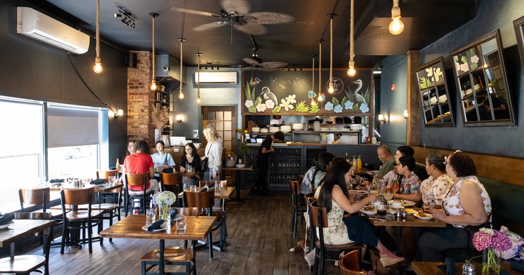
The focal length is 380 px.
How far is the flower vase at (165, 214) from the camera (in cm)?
355.5
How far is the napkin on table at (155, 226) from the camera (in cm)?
322.9
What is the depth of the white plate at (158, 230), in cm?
330.9
